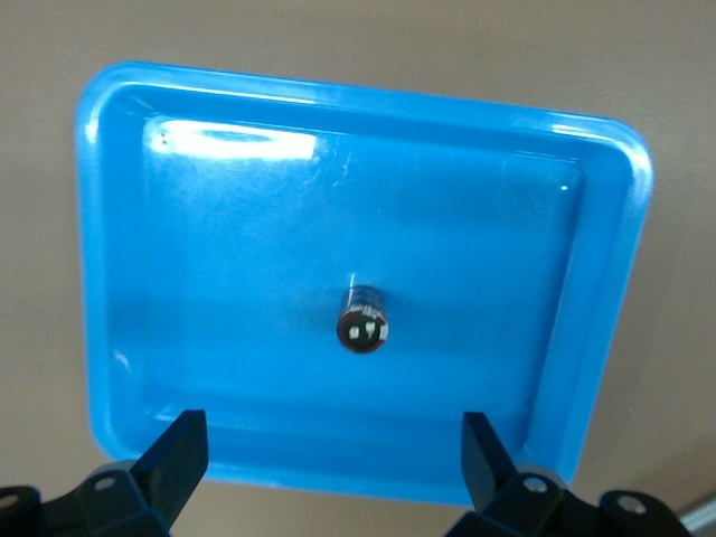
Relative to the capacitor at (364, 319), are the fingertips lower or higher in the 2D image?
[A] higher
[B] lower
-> B
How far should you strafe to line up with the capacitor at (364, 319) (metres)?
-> Right by 0.012 m
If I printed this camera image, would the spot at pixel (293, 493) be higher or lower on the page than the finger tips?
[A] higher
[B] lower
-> B
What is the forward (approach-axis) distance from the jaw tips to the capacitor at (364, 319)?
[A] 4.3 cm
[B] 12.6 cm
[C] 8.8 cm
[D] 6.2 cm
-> C
